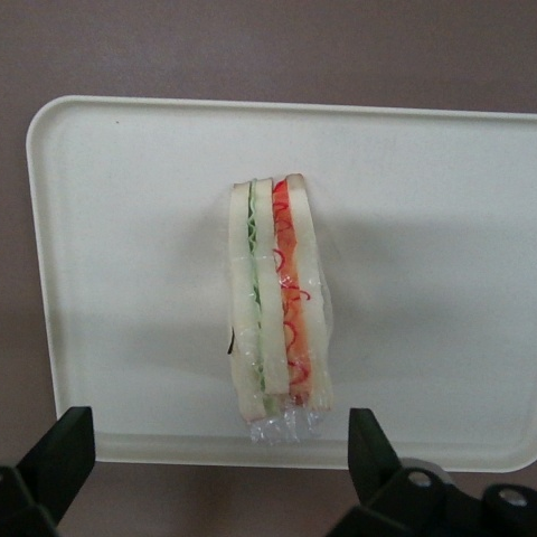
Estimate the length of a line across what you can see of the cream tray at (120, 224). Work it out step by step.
Real size ≈ 26.8 cm
Edges: (308, 466), (321, 105)
Apparent size = √((321 − 308)² + (466 − 105)²) = 361 px
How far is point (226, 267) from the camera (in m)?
0.300
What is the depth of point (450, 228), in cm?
29.0
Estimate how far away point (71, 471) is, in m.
0.131
